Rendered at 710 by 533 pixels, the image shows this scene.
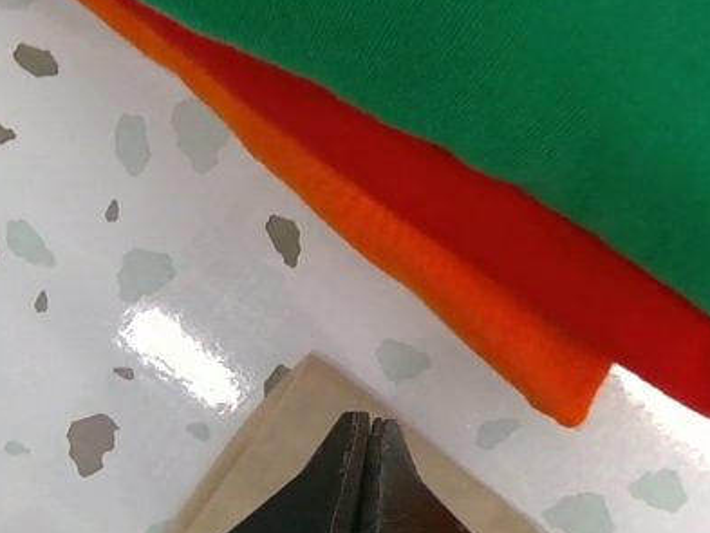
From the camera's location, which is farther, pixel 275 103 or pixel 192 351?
pixel 192 351

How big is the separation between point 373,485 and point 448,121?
55 mm

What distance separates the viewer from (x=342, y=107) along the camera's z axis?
4.96 inches

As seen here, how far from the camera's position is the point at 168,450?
7.05 inches

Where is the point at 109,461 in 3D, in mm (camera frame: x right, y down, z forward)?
(-62, 50, 181)

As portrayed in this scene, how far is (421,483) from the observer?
0.102 metres

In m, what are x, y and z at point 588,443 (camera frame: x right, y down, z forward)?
(0.058, 0.044, 0.169)

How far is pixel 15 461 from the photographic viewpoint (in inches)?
7.19

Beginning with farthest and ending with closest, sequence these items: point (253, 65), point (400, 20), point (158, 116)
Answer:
point (158, 116) → point (253, 65) → point (400, 20)

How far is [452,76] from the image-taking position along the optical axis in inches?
3.91

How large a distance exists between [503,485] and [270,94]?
10.9 cm

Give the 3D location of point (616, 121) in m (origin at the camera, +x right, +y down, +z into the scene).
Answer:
(0.037, -0.020, 0.097)

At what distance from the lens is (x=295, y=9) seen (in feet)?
0.328

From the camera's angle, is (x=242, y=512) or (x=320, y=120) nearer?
(x=320, y=120)

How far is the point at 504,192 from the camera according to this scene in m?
0.129

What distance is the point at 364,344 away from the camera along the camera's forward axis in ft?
0.567

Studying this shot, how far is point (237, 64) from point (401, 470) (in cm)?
7.6

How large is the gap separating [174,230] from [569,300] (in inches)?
3.76

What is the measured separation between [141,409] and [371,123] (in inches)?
3.87

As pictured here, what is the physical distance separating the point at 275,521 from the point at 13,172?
127mm

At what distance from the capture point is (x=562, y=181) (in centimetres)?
10.8

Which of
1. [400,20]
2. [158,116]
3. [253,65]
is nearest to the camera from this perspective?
[400,20]

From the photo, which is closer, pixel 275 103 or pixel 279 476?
pixel 275 103
